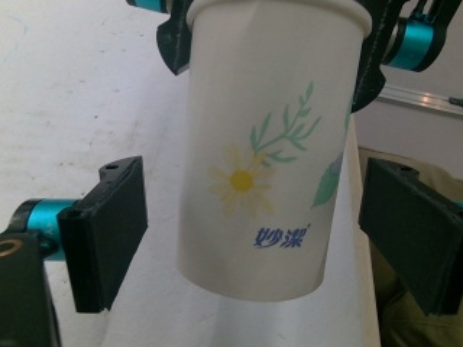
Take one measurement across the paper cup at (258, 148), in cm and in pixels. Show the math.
Real size ≈ 4.5 cm
Opposite edges: (187, 145), (341, 152)
Size in pixels = √((341 - 187)² + (152 - 145)²) = 154 px
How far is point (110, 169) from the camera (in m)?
0.10
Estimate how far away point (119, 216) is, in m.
0.09
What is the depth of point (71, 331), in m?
0.17
